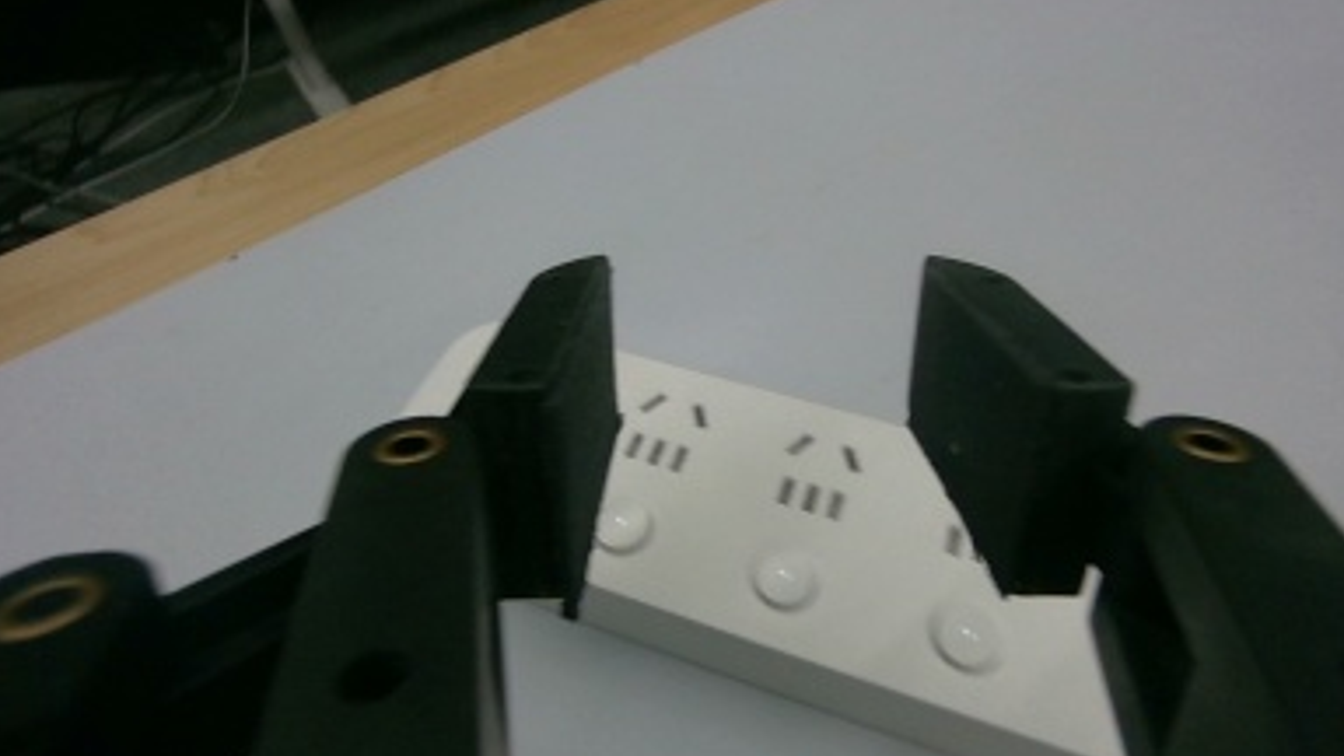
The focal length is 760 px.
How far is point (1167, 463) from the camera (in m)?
0.073
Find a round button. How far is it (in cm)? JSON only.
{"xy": [964, 631], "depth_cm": 17.0}
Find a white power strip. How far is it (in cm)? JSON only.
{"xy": [789, 568], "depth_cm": 18.0}
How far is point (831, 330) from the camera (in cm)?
26.5
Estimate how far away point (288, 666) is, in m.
0.052
